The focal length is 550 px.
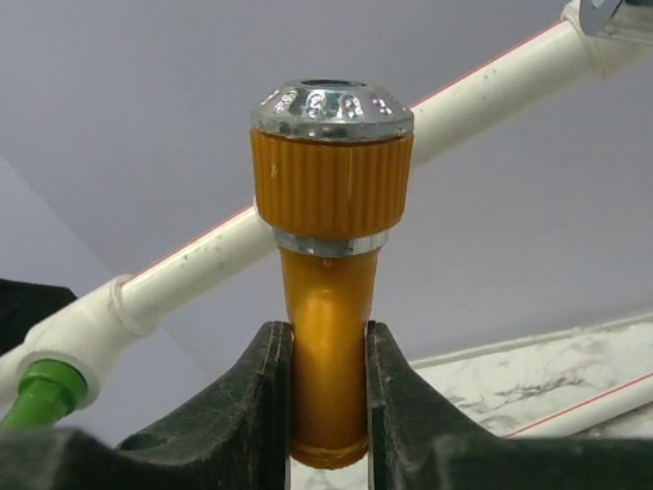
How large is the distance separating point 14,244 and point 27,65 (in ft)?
0.824

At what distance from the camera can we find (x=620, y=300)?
1.980 feet

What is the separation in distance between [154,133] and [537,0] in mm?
469

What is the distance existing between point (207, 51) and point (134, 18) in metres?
0.089

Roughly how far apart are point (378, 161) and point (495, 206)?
19.92 inches

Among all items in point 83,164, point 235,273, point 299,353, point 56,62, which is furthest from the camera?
point 83,164

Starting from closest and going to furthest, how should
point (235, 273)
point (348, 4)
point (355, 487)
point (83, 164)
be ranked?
point (235, 273) → point (348, 4) → point (355, 487) → point (83, 164)

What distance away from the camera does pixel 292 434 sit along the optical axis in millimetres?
129

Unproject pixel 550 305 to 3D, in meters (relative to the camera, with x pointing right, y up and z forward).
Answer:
(0.268, -0.073, 0.642)

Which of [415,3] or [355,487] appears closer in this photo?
[415,3]

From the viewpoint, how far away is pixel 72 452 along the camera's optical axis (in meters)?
0.039

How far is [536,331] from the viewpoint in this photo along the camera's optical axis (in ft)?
2.202

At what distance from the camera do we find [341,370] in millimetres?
128

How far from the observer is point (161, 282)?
0.247 metres

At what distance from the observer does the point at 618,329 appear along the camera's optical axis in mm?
597

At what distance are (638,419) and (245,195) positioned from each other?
507 millimetres

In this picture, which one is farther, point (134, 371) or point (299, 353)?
point (134, 371)

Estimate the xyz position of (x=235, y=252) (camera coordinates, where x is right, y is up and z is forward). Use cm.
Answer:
(-3.8, -0.3, 23.3)

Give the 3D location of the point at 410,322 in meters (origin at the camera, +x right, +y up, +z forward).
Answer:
(0.114, -0.106, 0.739)

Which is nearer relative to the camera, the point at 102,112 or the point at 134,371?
the point at 102,112

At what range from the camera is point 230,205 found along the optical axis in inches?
28.80

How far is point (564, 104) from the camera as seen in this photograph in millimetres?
508

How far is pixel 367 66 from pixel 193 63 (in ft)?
0.662
